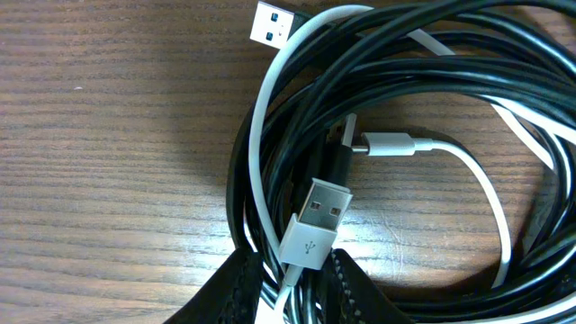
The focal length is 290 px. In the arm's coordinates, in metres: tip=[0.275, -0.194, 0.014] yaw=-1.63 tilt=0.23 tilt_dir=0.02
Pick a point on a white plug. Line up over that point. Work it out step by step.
White plug: pixel (313, 220)
Where the gripper would land: (287, 265)
Error right in the image ≈ 0.008 m
Error up in the image ≈ 0.019 m
Image right, in the arm's axes = (cos(yaw), sin(yaw)) = (cos(-1.63), sin(-1.63)) = (-0.059, -0.998)
Image up, in the arm's axes = (-sin(yaw), cos(yaw)) = (0.998, -0.059)
Move = error right × image right + error up × image up = 0.008 × (-0.059, -0.998) + 0.019 × (0.998, -0.059) = (0.018, -0.009) m
Target = tip + move = (0.275, -0.194) + (0.018, -0.009) = (0.293, -0.203) m
Length of the move = √(0.018² + (-0.009)²) = 0.02012 m
Already lined up (within 0.02 m)? 0.02012 ≥ 0.02, so no
